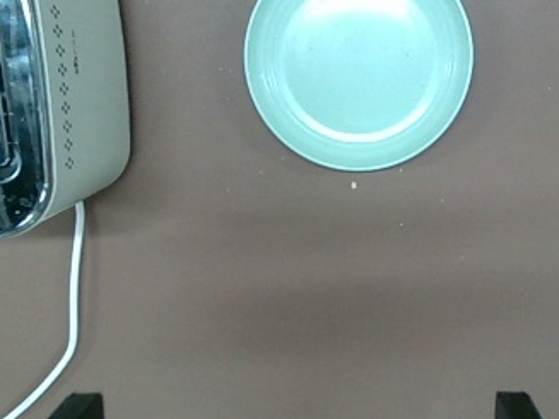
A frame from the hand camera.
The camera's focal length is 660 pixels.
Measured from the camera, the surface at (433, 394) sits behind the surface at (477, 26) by 8.8 cm.
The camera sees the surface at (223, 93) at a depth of 60.7 cm.
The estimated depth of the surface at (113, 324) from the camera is 67.3 cm.
